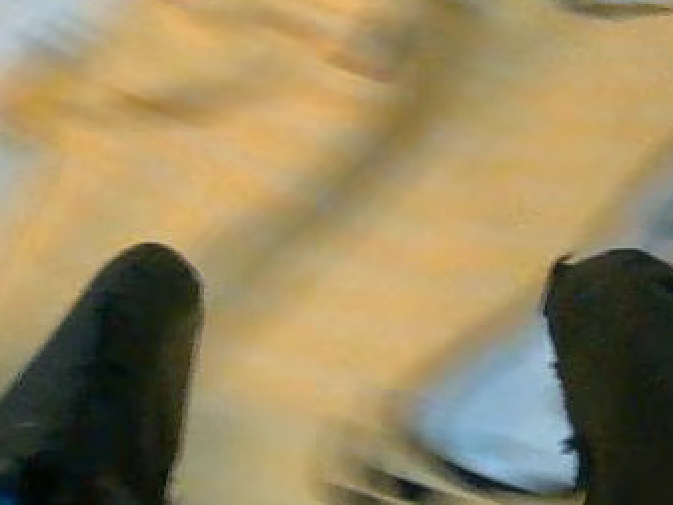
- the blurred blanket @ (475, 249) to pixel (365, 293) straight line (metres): 0.04
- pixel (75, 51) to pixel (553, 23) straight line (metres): 0.28
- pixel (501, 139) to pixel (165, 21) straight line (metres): 0.23
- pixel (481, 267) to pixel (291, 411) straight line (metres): 0.08
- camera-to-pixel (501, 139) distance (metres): 0.30
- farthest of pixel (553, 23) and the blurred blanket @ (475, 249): pixel (553, 23)
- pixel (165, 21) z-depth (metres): 0.45
